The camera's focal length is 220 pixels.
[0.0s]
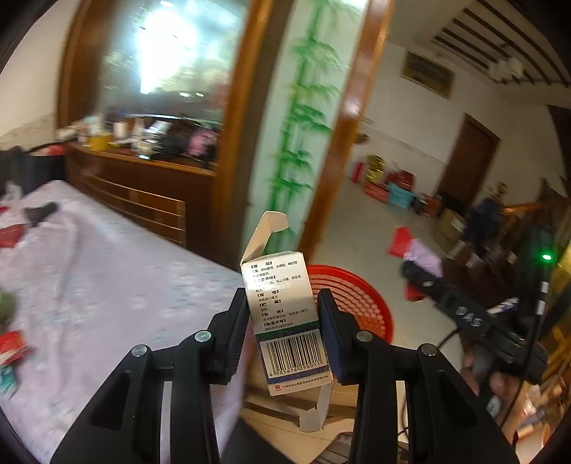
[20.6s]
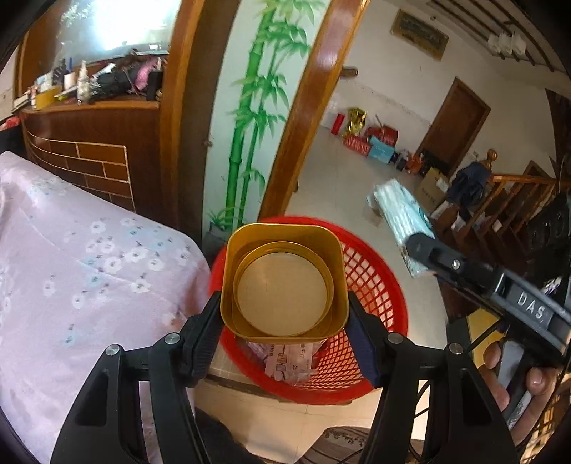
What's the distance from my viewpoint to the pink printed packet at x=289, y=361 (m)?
0.224
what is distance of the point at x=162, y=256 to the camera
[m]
0.211
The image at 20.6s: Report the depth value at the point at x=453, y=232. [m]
1.888
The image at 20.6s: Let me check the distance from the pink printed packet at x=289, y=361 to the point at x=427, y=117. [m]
4.184
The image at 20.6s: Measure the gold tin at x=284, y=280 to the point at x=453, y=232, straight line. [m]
2.574
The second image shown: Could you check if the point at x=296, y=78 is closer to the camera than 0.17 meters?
No.
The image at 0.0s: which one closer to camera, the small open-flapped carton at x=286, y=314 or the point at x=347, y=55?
small open-flapped carton at x=286, y=314
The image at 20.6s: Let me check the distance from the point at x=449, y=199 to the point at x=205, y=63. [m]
2.403
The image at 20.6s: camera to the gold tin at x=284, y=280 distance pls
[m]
0.107
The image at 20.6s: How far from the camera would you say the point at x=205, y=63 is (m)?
0.306
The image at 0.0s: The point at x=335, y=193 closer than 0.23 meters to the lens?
No.
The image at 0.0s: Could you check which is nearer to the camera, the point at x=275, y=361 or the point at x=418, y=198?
point at x=275, y=361
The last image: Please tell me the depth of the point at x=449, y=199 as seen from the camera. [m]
1.797
